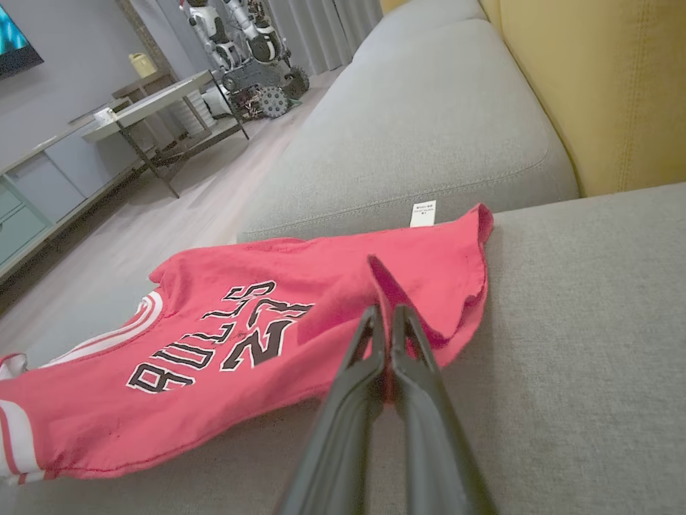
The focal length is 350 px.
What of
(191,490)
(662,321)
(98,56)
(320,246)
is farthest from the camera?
(98,56)

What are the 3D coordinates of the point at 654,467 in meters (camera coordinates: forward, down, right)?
(0.136, 0.097, 0.144)

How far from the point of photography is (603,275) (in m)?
0.23

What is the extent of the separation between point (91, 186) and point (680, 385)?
274.6cm

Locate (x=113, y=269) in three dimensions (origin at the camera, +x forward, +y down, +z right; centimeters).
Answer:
(169.1, 5.7, -101.6)

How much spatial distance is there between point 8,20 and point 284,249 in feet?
9.87

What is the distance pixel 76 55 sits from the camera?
270.9cm

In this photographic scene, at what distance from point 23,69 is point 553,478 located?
3200 millimetres

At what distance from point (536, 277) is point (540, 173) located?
27.1 cm

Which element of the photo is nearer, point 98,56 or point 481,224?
point 481,224

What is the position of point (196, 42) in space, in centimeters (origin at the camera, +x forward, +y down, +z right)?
(352.5, -196.7, -132.6)

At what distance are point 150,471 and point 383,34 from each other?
1.77 meters

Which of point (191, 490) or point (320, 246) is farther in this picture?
point (320, 246)

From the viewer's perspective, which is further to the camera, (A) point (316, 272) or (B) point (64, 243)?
(B) point (64, 243)

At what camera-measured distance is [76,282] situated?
176.5 centimetres

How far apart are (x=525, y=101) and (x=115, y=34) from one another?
11.492 feet

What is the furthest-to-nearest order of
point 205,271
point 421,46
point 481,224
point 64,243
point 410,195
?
point 64,243
point 421,46
point 410,195
point 205,271
point 481,224

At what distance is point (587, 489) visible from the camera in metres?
0.14

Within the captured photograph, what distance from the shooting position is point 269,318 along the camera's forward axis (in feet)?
1.02

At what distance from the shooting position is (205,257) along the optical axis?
1.447 ft

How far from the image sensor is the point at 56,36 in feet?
8.52

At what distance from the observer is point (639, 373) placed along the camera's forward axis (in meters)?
0.17

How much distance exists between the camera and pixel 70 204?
85.43 inches
